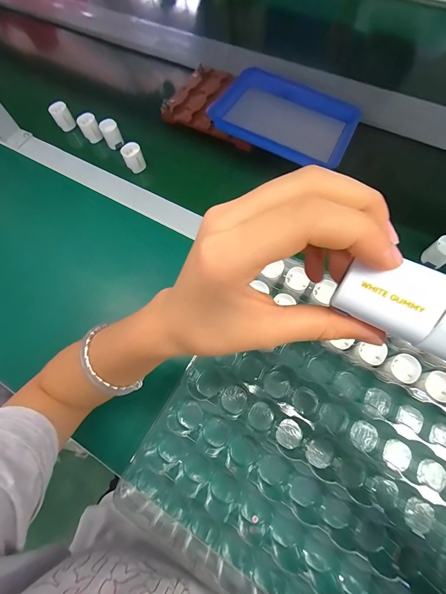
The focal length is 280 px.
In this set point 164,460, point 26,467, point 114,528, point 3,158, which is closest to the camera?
point 26,467

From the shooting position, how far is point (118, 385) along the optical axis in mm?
239

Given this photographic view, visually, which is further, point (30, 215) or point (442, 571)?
point (30, 215)

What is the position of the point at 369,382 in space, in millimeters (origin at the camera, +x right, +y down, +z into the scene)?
(165, 97, 318)

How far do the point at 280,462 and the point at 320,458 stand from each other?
0.146ft

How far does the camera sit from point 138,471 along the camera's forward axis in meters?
0.310

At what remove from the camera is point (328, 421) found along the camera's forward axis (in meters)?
0.321

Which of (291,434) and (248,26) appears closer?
(291,434)

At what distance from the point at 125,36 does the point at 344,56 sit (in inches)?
42.46

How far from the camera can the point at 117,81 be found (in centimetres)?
157.2

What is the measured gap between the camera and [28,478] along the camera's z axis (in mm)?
218

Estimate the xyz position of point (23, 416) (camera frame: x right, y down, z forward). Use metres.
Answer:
(-0.168, 0.100, 0.238)

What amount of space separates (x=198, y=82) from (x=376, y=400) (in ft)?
1.990

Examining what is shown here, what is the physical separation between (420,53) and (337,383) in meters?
1.232

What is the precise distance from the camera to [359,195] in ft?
0.350

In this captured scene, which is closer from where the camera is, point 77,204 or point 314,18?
point 77,204

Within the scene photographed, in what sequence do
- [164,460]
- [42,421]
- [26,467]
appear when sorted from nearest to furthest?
1. [26,467]
2. [42,421]
3. [164,460]

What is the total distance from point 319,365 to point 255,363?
0.077 m

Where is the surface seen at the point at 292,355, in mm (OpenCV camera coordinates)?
(84, 72, 343)

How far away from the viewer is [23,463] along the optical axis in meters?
0.215

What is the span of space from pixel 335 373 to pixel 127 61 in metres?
1.892

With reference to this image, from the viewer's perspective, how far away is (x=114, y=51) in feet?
4.750

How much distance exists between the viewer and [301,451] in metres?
0.312
